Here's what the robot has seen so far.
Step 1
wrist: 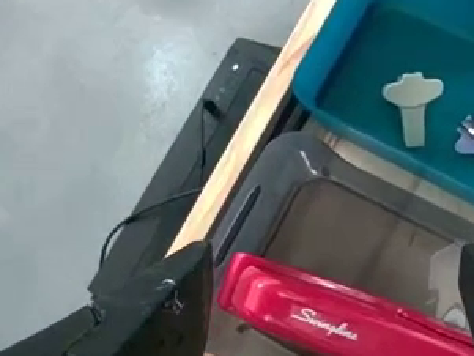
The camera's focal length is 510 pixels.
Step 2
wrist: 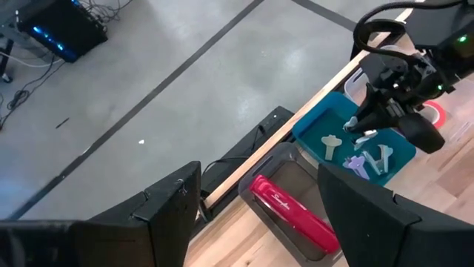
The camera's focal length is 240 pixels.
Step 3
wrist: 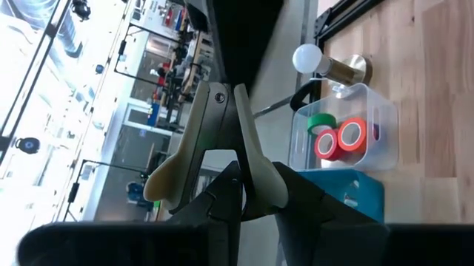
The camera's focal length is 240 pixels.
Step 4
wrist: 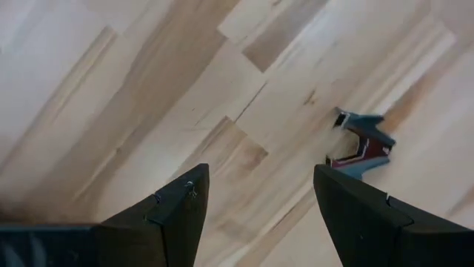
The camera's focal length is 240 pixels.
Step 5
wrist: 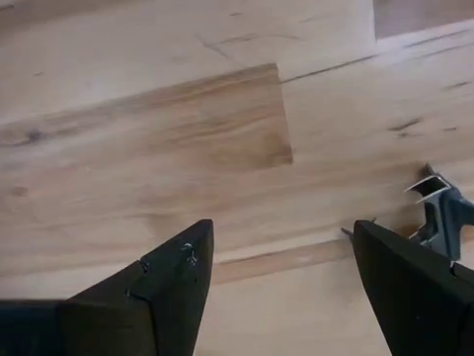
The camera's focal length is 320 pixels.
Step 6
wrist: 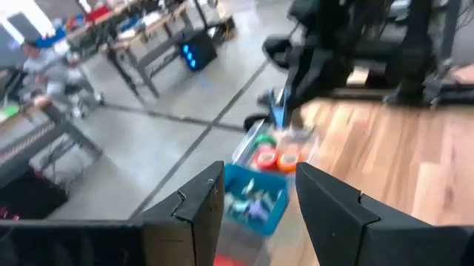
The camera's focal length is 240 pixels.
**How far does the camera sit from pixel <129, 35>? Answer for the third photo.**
399 cm

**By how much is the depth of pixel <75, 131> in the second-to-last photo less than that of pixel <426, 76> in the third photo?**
24 cm

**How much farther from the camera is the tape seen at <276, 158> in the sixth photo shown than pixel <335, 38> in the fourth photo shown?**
44 cm

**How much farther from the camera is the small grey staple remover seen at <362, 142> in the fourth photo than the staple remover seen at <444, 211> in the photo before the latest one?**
4 cm

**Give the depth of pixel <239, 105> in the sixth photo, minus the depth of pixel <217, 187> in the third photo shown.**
253 cm

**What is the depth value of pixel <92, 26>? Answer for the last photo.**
345 cm

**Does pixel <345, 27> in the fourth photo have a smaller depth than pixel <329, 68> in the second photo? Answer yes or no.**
yes

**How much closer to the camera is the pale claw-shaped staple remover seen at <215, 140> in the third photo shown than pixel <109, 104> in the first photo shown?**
136 cm

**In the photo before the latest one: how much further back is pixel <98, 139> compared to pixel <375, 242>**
6 cm

